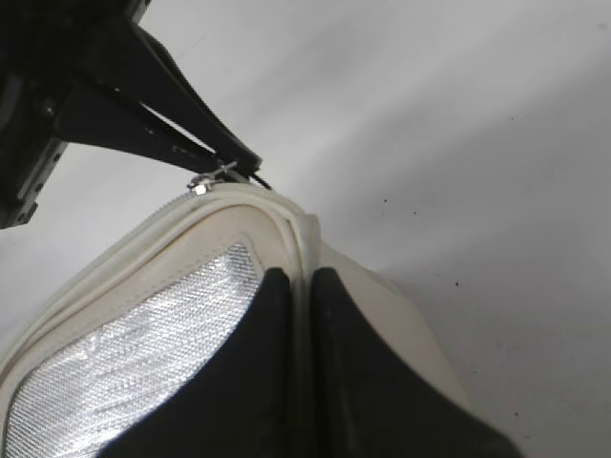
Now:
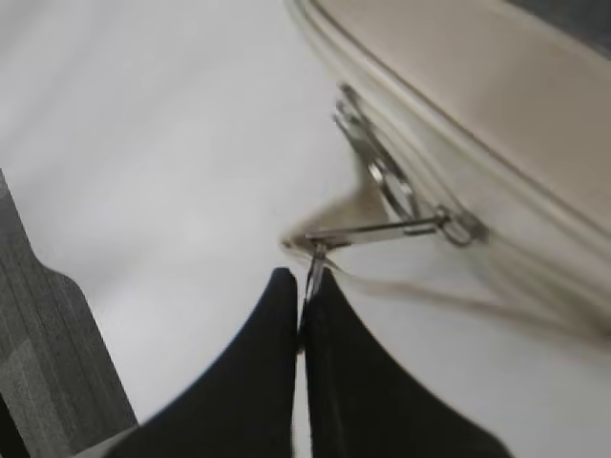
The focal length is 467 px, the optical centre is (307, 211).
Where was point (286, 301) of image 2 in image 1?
on the gripper
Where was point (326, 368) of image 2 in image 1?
on the gripper
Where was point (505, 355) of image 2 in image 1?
out of view
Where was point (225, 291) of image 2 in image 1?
out of view
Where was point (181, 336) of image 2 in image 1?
out of view
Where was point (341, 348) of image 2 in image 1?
on the gripper
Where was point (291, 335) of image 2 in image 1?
on the gripper
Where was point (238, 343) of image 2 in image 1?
on the gripper
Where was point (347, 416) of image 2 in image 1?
on the gripper
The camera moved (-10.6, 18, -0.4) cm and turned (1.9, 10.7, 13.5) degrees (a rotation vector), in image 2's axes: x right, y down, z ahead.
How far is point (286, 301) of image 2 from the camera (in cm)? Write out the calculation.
Same point in image 1: it moves with the camera, so can't triangulate
Depth ≈ 9.9 cm
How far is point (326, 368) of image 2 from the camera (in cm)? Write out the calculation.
Same point in image 1: it moves with the camera, so can't triangulate
Depth ≈ 7.7 cm
